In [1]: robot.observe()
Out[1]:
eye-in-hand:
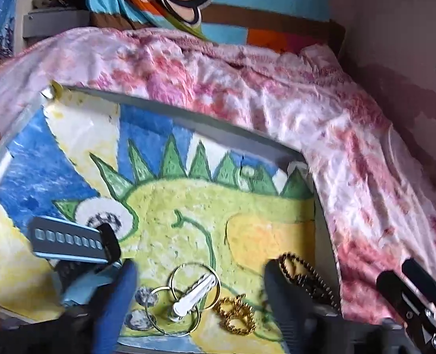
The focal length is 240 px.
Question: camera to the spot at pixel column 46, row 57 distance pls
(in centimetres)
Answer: I'd estimate 33.1 cm.

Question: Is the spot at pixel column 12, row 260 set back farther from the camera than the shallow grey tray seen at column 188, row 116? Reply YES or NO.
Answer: NO.

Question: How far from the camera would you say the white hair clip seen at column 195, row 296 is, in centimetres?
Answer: Roughly 18.3 cm.

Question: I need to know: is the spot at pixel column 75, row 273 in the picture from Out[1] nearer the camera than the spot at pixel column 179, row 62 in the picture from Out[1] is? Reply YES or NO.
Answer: YES.

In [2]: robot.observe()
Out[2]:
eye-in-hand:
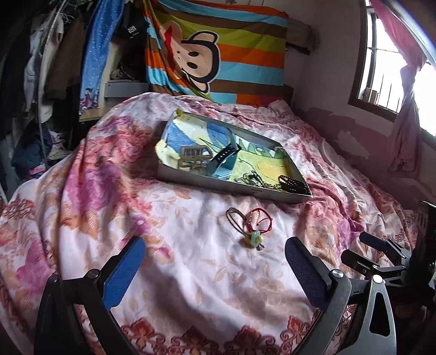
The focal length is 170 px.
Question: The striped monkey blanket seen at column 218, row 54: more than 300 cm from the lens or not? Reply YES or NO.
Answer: NO.

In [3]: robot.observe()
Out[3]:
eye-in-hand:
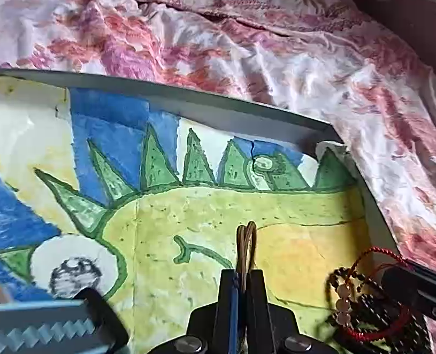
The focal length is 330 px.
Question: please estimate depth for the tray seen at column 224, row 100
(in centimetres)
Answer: The camera is 28.7 cm from the tray seen at column 224, row 100.

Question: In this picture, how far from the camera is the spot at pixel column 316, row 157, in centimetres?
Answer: It's roughly 30.7 cm from the lens.

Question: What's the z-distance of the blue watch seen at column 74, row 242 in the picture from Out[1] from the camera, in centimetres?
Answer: It's roughly 9.8 cm from the lens.

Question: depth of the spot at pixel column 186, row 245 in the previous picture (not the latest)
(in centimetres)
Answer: Its depth is about 20.0 cm.

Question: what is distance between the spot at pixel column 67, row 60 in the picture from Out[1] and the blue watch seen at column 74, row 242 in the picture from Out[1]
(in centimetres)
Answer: It's about 39.4 cm.

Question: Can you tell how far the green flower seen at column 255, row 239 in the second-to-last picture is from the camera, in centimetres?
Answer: Roughly 22.7 cm.

